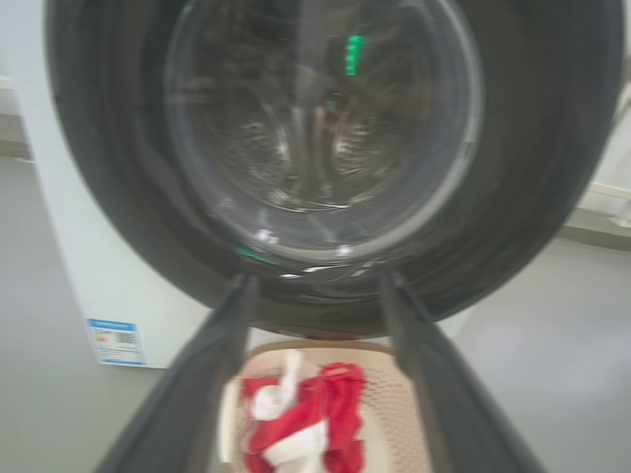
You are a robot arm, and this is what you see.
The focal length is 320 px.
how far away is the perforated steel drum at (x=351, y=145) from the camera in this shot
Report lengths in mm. 378
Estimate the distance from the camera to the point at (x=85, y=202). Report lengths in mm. 366
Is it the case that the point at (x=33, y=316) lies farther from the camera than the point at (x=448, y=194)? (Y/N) Y
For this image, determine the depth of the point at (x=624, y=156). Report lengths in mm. 1249
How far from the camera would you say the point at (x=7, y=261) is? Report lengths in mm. 714
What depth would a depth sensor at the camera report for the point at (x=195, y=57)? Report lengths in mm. 299
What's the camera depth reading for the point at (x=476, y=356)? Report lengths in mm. 708
